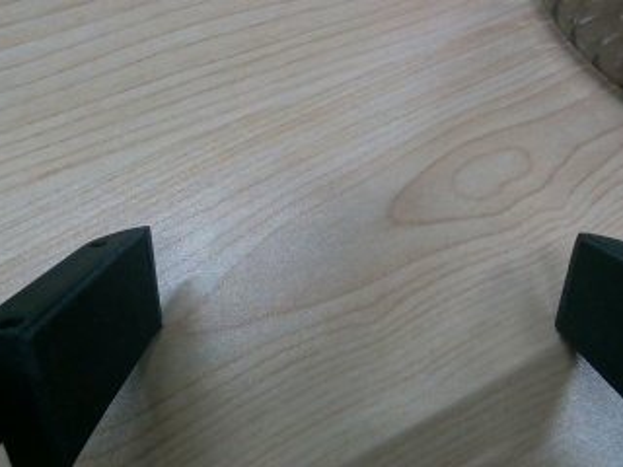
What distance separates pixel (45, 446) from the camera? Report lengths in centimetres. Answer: 6 centimetres
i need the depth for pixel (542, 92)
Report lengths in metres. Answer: 0.13 metres
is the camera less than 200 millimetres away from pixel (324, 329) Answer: Yes
